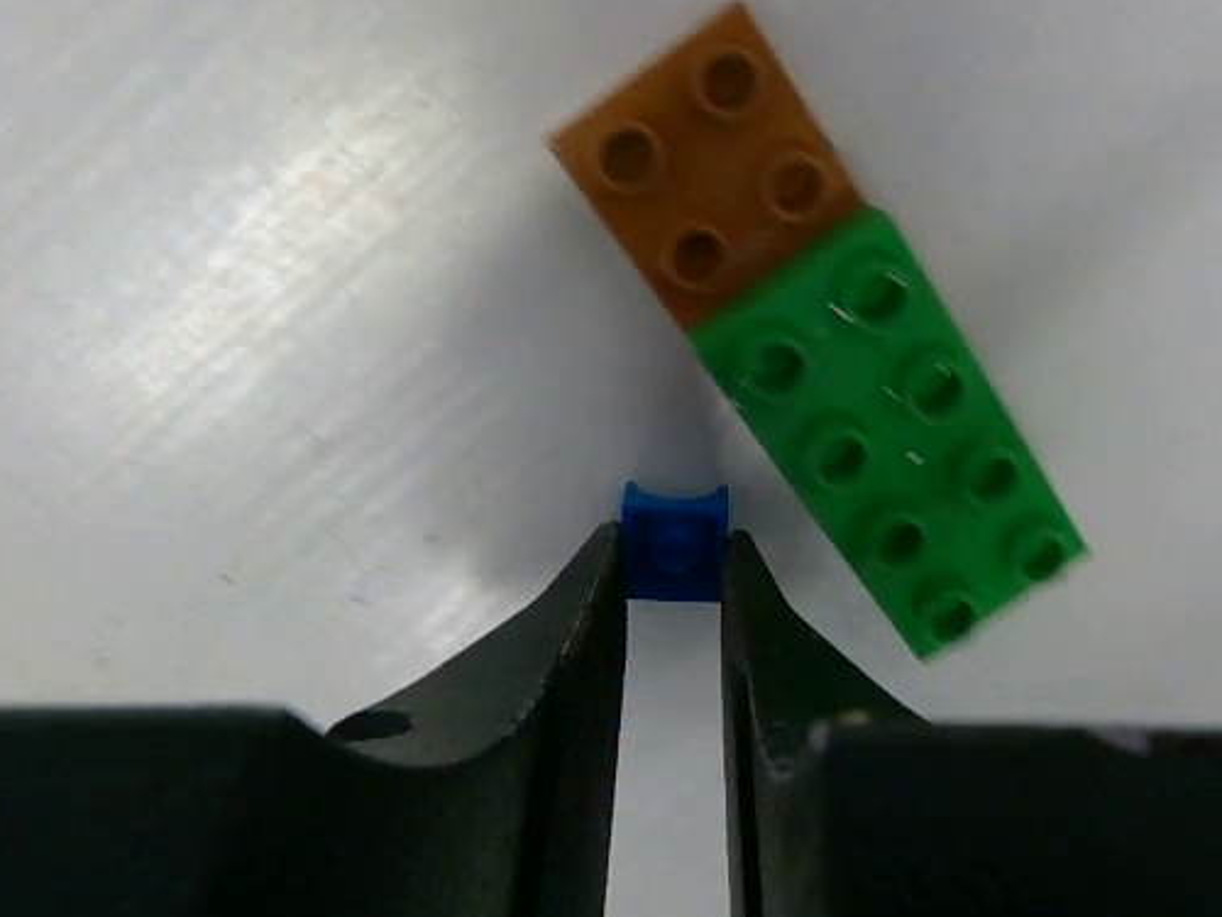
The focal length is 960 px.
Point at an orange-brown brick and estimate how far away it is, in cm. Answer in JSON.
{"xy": [712, 162], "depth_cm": 12.5}
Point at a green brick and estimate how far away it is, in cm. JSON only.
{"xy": [900, 451], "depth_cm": 13.4}
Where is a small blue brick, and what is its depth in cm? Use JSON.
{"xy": [673, 531], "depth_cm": 14.2}
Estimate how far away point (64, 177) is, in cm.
12.2
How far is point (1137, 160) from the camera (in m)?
0.144
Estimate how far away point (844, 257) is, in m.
0.124
